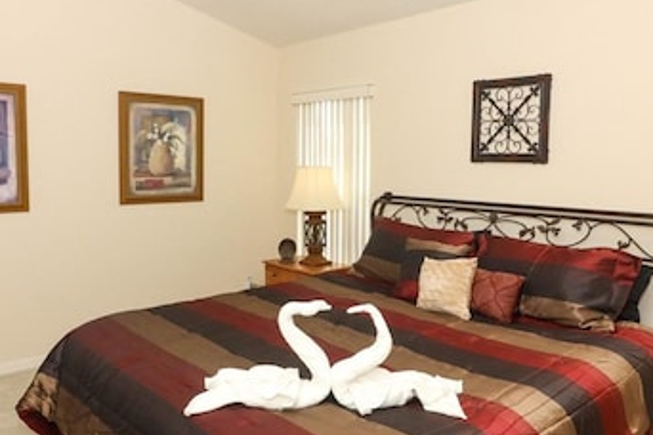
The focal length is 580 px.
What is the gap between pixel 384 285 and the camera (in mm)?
3369

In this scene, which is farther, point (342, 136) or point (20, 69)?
point (342, 136)

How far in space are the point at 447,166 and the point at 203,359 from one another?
7.00ft

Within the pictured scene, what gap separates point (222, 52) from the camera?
4.66 metres

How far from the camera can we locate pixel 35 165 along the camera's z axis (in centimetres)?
387

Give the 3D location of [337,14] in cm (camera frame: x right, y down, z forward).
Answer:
(8, -143, 404)

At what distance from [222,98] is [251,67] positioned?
1.27ft

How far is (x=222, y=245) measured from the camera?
487cm

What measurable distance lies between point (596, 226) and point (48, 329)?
11.6ft

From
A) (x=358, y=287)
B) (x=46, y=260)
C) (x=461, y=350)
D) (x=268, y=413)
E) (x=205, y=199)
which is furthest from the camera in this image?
(x=205, y=199)

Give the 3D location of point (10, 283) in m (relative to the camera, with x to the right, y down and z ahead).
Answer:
(-2.07, 0.43, 3.87)

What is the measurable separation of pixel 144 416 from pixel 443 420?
97 cm

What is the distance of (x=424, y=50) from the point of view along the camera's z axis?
379 centimetres

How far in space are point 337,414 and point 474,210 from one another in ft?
6.94

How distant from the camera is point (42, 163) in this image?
390cm

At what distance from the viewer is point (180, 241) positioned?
463cm

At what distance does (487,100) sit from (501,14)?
498 mm

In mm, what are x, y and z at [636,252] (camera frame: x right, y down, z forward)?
(1558, 174, 2918)

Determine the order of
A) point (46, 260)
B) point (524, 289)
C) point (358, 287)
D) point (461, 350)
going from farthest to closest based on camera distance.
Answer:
point (46, 260) → point (358, 287) → point (524, 289) → point (461, 350)

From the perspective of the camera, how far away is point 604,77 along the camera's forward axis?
294 cm

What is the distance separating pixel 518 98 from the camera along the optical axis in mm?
3306

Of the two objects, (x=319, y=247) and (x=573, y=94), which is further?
(x=319, y=247)

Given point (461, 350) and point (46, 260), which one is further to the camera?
point (46, 260)
